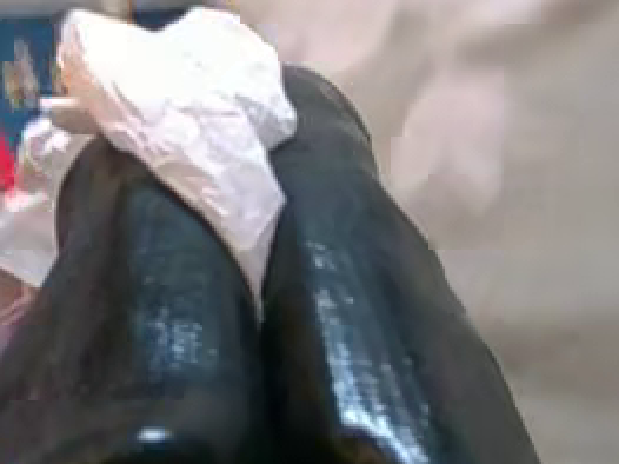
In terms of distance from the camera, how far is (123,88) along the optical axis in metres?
0.069

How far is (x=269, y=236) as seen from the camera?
6.4cm

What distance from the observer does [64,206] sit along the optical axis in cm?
7.1

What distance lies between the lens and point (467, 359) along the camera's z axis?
63mm

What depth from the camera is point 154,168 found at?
0.065 metres

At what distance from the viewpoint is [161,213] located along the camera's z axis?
6.2 cm
